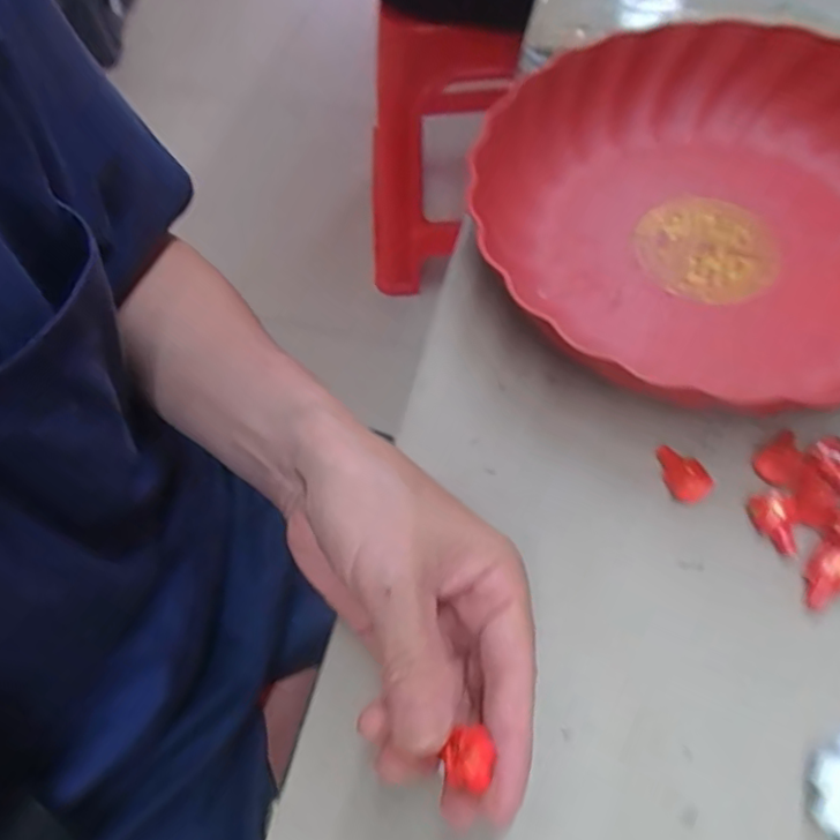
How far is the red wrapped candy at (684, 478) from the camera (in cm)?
29.4
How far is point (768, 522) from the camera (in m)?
0.27
